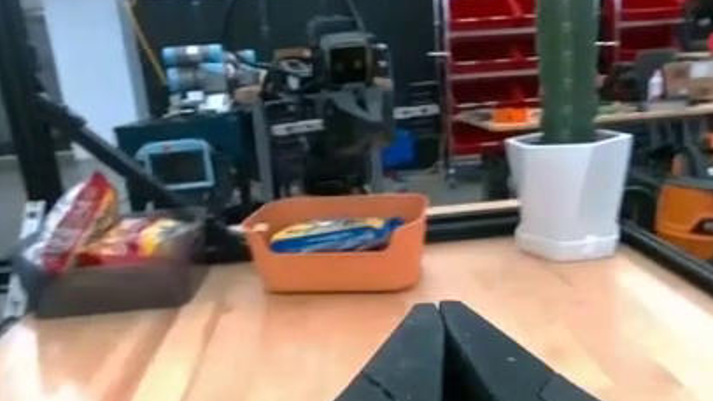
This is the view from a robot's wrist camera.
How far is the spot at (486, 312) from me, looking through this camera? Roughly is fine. 2ft
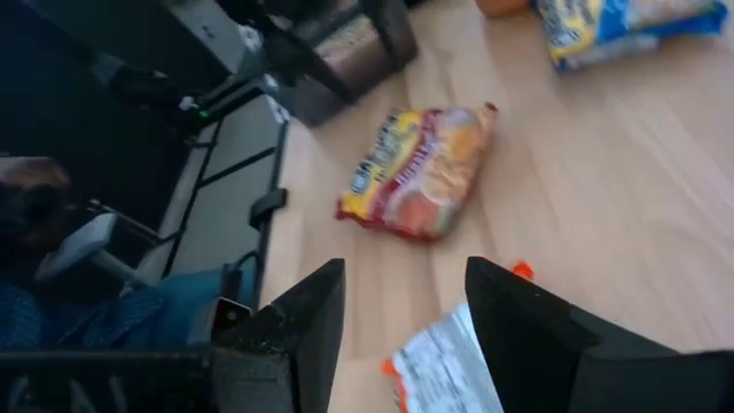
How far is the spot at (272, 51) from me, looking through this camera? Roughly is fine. 1ft
